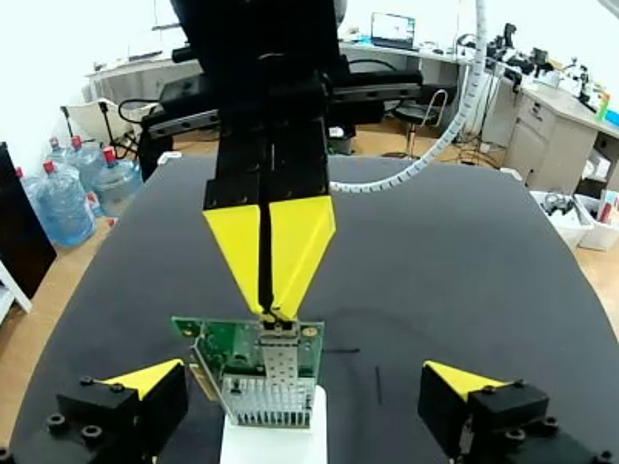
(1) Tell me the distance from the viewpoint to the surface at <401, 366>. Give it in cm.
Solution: Around 26.6 centimeters.
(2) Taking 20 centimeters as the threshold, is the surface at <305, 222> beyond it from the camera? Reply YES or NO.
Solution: NO
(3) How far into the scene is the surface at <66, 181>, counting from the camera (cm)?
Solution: Estimated at 129.0 centimeters.
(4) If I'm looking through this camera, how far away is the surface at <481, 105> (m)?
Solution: 2.045 meters from the camera.
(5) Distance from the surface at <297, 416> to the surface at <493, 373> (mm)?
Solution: That's roughly 195 millimeters.
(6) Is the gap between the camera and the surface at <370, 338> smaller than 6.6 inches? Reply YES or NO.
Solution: NO
